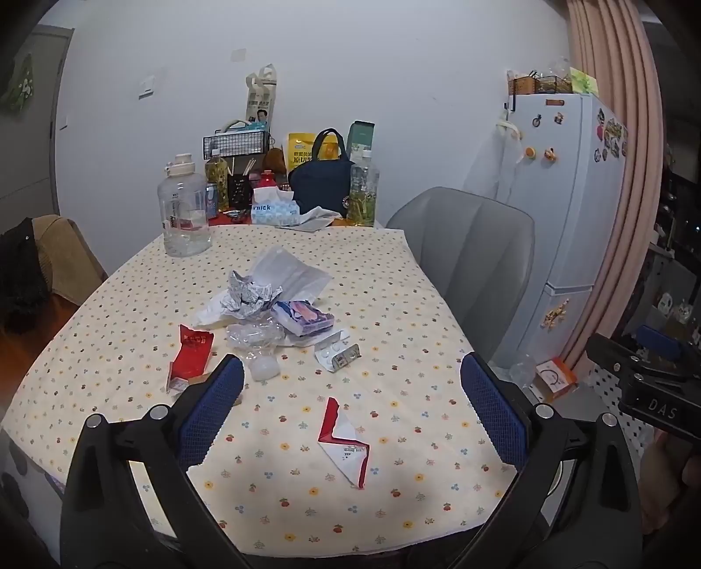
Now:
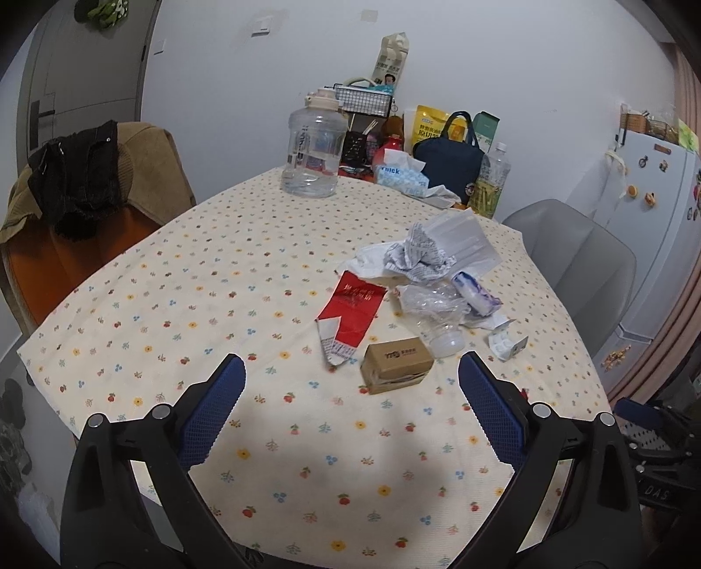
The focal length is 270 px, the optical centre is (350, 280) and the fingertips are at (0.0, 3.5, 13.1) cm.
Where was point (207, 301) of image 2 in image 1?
[105, 366]
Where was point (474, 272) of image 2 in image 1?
[308, 294]
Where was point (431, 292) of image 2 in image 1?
[252, 326]
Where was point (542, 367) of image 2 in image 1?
[384, 369]
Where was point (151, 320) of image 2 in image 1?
[74, 386]
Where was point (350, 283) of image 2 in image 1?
[186, 334]
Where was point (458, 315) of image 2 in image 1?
[273, 341]
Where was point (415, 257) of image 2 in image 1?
[237, 299]
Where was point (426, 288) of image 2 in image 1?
[251, 323]
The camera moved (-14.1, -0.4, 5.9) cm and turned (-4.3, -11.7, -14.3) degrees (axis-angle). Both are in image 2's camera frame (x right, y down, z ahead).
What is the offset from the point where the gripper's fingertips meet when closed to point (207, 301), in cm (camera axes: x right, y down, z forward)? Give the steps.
Same point in image 1: (105, 366)
Lens distortion: too large to triangulate
Depth by eye ≈ 23.2 cm
Right of the camera ≈ -13.7 cm
Down from the camera ≈ 2.0 cm
From the fingertips = (right, down, depth) - fingertips = (-13.7, 2.0, 23.2) - (0.0, 3.5, 13.1) = (-13.7, -1.5, 10.1) cm
Is that point where the fingertips would close? no
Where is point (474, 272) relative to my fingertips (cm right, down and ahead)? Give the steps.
Same point in image 1: (308, 294)
Lens distortion: too large to triangulate
Depth by eye ≈ 32.3 cm
Right of the camera ≈ 16.0 cm
Down from the camera ≈ -1.1 cm
From the fingertips = (right, down, depth) - fingertips = (16.0, -1.1, 32.3) - (0.0, 3.5, 13.1) = (16.0, -4.6, 19.2) cm
Is that point where the fingertips would close? no
